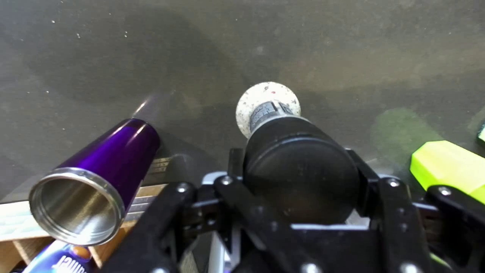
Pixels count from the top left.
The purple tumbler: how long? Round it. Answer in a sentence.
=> The actual length of the purple tumbler is close to 16 cm.
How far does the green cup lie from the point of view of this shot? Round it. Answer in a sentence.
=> Looking through the camera, the green cup is about 33 cm away.
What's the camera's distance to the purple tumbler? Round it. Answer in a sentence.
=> The purple tumbler appears at a camera distance of 28 cm.
